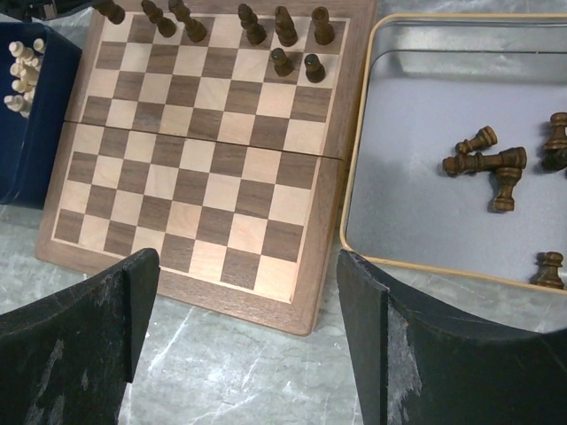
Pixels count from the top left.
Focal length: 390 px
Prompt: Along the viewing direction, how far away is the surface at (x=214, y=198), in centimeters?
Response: 33.4 cm.

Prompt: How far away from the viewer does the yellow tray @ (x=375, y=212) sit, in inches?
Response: 12.7 in.

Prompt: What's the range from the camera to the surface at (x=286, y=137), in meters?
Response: 0.324 m.

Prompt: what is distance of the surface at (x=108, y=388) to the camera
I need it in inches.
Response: 4.0 in.

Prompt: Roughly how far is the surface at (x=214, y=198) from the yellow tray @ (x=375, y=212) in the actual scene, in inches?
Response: 5.4 in.

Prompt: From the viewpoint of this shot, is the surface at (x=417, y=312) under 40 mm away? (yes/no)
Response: No.

